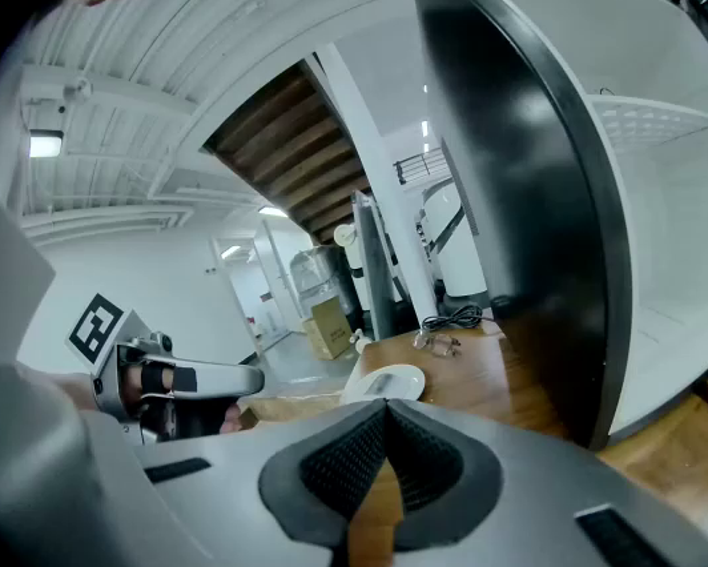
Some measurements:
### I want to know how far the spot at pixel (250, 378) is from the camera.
about 6.0 inches

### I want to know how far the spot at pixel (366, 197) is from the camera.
about 53.7 inches

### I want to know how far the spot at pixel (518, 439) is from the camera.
about 1.8 inches

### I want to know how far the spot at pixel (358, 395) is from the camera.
about 17.2 inches

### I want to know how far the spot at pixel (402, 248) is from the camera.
about 51.3 inches

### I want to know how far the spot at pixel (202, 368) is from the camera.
about 5.6 inches

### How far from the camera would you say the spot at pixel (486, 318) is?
about 20.5 inches

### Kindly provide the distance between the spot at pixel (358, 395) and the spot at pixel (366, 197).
about 50.2 inches

